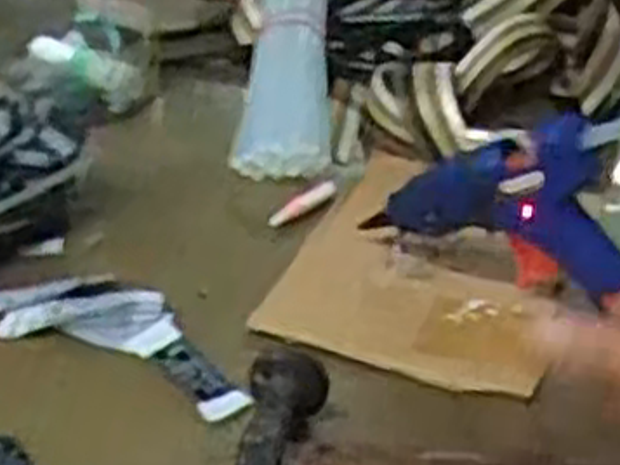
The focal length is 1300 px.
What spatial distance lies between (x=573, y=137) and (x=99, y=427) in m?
0.230

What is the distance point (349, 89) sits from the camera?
78.5 centimetres

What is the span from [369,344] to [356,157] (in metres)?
0.173

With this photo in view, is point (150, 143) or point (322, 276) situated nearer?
point (322, 276)

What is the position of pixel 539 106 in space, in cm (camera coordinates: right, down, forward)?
(13.8, -7.6, 79.3)

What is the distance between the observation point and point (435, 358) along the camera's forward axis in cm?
55.9

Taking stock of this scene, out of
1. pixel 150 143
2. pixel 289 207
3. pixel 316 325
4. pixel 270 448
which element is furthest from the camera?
pixel 150 143

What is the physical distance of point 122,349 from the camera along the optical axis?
568 millimetres

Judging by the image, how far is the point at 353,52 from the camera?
79.9 centimetres

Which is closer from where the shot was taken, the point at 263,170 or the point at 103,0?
the point at 263,170

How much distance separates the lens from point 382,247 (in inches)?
24.60

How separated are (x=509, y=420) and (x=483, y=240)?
0.093 meters

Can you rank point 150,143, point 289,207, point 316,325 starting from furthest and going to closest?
point 150,143
point 289,207
point 316,325

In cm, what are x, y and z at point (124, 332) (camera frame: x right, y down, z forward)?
(-8.2, 4.4, 57.1)

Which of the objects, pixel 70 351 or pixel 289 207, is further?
pixel 289 207

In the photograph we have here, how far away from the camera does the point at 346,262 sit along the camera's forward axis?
2.019ft

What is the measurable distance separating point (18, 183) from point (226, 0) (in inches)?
10.50

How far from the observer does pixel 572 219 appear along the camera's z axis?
56.1 cm

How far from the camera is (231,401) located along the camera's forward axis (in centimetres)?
53.5

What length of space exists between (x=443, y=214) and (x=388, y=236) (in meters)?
0.035

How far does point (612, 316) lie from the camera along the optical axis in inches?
16.67

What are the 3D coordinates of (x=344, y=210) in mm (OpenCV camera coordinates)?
(17, -11, 654)

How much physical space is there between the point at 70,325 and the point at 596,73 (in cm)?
36.8
